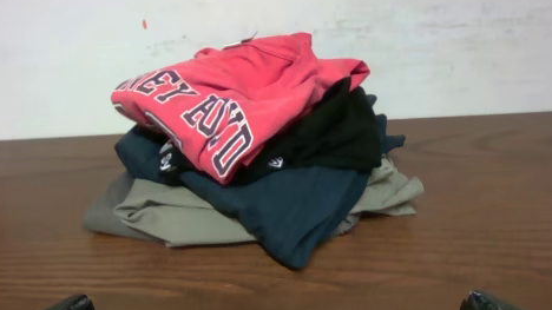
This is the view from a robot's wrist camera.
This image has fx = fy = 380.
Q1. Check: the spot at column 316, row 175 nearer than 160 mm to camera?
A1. No

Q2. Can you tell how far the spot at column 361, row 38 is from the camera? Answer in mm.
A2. The spot at column 361, row 38 sits about 562 mm away.

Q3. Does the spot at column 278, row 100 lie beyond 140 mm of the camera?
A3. Yes

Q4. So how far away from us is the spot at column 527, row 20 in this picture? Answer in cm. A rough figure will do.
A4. It's 55 cm away.

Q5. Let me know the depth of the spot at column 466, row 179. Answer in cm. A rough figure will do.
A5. 45 cm from the camera.

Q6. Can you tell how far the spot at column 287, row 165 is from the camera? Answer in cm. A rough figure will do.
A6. 36 cm, roughly.

